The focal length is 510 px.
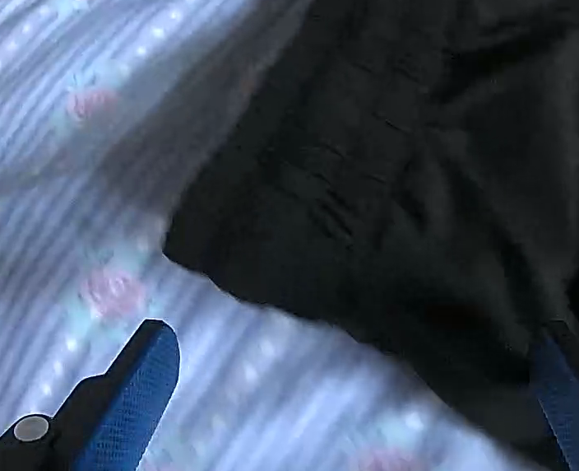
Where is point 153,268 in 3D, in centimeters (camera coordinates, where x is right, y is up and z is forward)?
(-4.3, -1.1, 15.5)

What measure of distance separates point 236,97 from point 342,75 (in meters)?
0.04

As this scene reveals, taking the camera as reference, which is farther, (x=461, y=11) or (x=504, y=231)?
(x=461, y=11)

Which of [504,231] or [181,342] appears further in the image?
[181,342]

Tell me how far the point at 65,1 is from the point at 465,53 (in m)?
0.16

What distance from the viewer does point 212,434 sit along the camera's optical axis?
144 millimetres

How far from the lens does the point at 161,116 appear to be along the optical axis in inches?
6.57

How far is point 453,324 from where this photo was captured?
130 mm

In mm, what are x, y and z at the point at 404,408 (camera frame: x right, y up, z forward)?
(34, -54, 147)

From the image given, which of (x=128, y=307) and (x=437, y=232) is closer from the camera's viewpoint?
(x=437, y=232)

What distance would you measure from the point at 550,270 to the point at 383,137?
6.1 cm

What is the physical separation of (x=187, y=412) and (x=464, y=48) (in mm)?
146

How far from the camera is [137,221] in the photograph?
0.519ft

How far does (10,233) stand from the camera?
0.509ft

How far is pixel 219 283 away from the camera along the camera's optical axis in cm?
14.1

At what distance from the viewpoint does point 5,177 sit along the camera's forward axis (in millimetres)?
160

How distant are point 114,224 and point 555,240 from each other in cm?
13.6

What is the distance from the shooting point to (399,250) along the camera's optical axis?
0.13m

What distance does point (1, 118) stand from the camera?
6.50 inches

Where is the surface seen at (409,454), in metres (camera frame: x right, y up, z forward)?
(0.035, -0.069, 0.143)

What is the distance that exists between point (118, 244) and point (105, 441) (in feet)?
0.29
